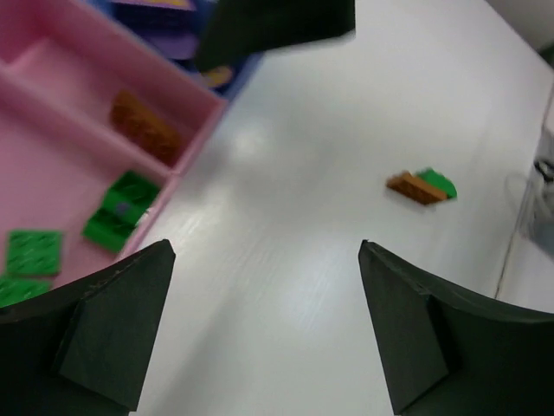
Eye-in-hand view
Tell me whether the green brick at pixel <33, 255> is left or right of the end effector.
Left, that's it.

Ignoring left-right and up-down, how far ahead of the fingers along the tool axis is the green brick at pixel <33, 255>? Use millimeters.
49 mm ahead.

